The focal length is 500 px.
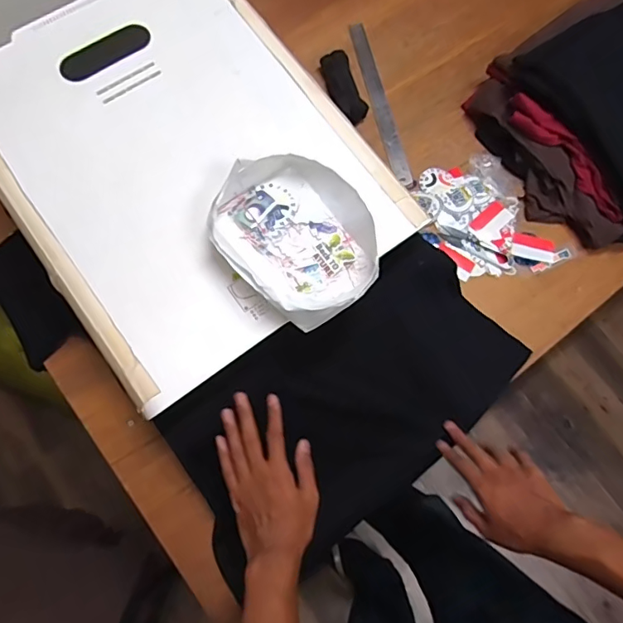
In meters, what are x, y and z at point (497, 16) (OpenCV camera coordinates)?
(0.334, -0.530, 0.901)

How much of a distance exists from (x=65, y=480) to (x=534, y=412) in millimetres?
1377

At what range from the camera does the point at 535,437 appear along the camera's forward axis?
147.3cm

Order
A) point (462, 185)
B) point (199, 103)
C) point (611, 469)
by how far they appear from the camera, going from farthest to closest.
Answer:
1. point (611, 469)
2. point (462, 185)
3. point (199, 103)

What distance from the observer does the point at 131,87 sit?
63.3 cm

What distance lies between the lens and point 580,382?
150.5 cm

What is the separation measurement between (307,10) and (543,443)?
4.218ft

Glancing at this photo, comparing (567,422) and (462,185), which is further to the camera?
(567,422)

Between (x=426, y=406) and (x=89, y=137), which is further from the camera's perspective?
(x=426, y=406)

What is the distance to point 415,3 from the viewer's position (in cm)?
89.7

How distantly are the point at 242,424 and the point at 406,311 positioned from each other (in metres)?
0.28

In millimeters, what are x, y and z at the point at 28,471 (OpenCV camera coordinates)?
(-785, 445, 1391)

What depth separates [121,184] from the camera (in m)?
0.60

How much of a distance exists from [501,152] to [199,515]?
0.71 m

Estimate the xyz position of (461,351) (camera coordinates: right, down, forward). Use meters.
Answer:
(0.213, 0.057, 0.715)

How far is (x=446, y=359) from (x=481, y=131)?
388 mm

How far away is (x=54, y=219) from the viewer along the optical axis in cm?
57.9

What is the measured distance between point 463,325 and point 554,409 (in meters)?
0.94

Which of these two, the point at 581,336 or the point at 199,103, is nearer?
the point at 199,103

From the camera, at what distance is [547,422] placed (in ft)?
4.83

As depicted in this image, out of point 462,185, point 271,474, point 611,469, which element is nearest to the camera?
point 271,474

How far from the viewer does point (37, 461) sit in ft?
4.63

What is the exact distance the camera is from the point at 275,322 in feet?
1.82
